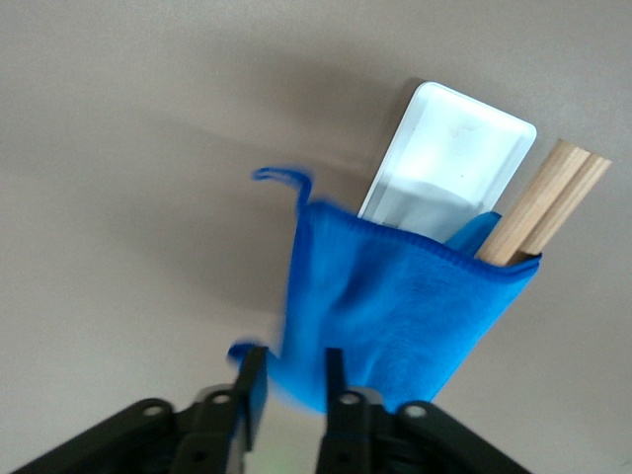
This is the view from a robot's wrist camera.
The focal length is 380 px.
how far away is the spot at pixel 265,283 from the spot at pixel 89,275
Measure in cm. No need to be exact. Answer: About 16 cm, straight-line.
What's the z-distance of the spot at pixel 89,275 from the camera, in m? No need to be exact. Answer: I'd estimate 0.34 m.
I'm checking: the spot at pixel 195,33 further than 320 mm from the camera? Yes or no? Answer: no
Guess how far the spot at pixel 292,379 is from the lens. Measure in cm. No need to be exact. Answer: Looks like 21 cm.
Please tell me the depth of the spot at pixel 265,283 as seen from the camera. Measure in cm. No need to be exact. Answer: Somewhere near 36 cm.
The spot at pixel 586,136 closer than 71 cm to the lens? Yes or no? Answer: yes
